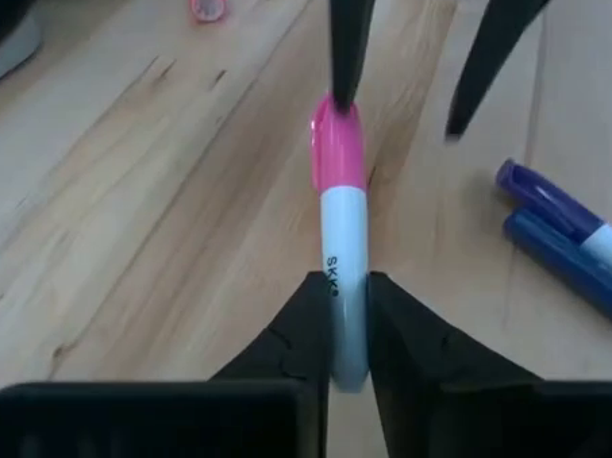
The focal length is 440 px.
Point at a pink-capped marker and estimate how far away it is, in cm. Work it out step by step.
Pixel: (338, 135)
Endpoints: (334, 108), (353, 391)
Size in pixels = √((353 - 334)² + (391 - 108)²) = 284 px
Physical size ≈ 7.2 cm
Distance = focal length · physical size / size in pixels = 440 · 7.2 / 284 = 11.2 cm
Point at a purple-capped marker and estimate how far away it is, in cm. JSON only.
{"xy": [569, 216], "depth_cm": 14.2}
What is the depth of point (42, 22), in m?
0.24
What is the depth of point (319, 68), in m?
0.21
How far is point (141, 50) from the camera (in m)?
0.22
